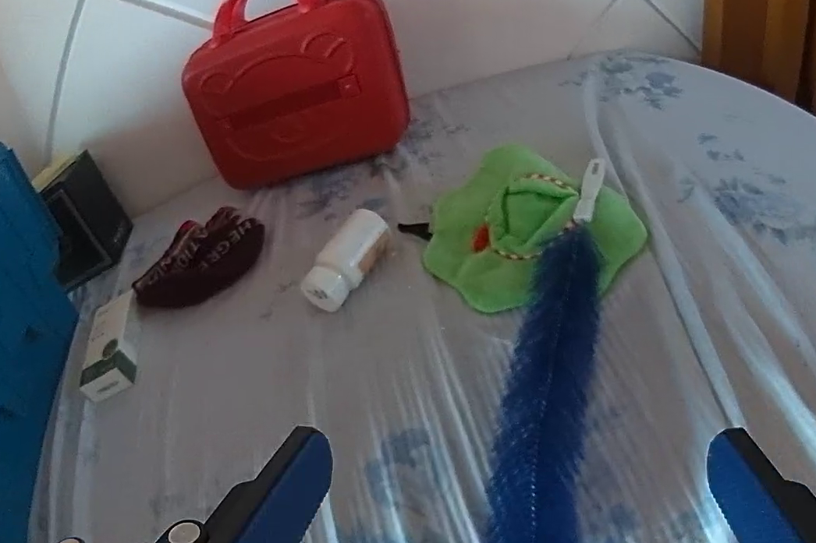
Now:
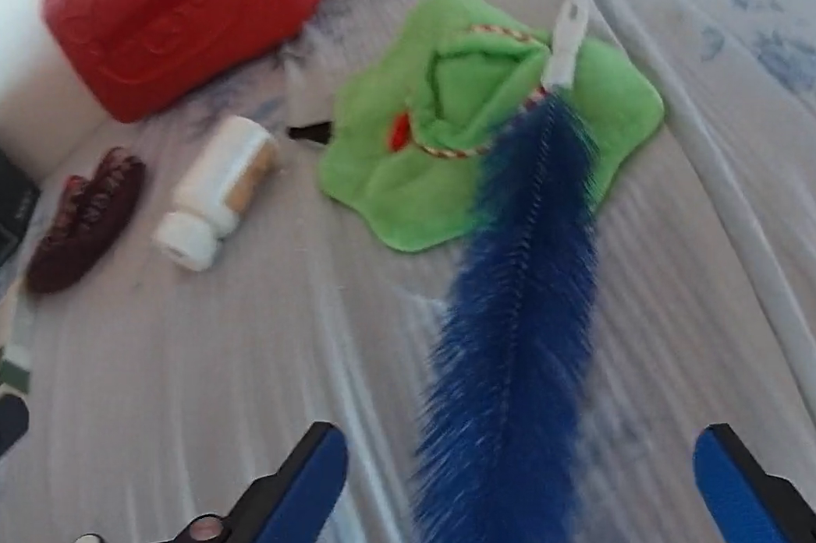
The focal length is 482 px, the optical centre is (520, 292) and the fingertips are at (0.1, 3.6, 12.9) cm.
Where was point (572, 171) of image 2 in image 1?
[589, 272]
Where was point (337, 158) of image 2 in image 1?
[436, 250]
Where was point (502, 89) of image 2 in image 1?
[549, 219]
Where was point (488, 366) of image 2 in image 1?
[538, 373]
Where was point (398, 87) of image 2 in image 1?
[479, 209]
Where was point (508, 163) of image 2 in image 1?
[550, 265]
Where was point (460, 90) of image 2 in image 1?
[522, 217]
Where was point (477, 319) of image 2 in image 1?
[530, 350]
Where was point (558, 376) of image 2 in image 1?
[577, 383]
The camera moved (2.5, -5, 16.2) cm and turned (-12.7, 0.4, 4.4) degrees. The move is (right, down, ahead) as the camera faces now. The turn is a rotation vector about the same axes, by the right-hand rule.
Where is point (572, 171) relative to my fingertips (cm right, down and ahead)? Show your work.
Same point in image 1: (589, 272)
Lens distortion: too large to triangulate
Estimated depth ≈ 22.9 cm
Right of the camera ≈ 2.5 cm
Down from the camera ≈ -5.9 cm
From the fingertips = (right, down, depth) - fingertips = (2.5, -5.9, 22.9) - (0.1, 3.6, 12.9) = (2.4, -9.5, 10.0) cm
Between the fingers? no
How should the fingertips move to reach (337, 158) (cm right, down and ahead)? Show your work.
Same point in image 1: (436, 250)
Lens distortion: too large to triangulate
Estimated depth ≈ 28.1 cm
Right of the camera ≈ -11.5 cm
Down from the camera ≈ -8.5 cm
From the fingertips = (right, down, depth) - fingertips = (-11.5, -8.5, 28.1) - (0.1, 3.6, 12.9) = (-11.6, -12.1, 15.2) cm
Between the fingers? no
